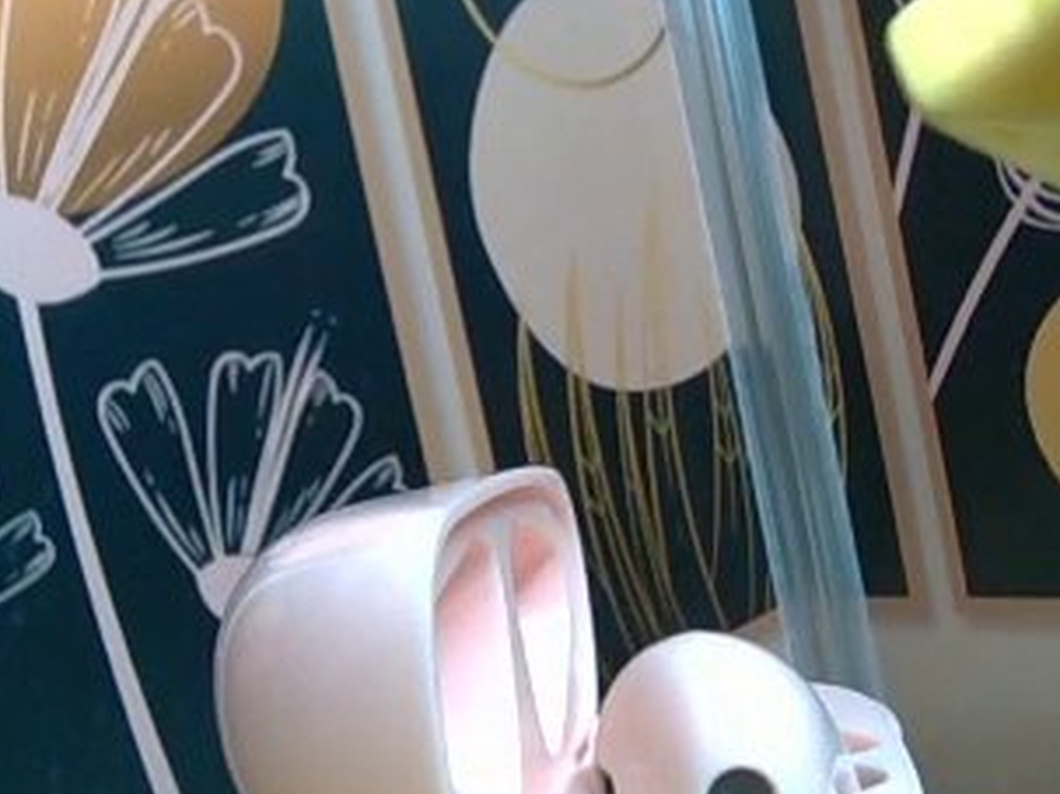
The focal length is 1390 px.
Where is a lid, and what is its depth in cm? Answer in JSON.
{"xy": [404, 655], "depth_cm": 6.7}
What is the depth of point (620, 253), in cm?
82.5
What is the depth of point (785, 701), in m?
0.069
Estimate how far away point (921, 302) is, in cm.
84.3
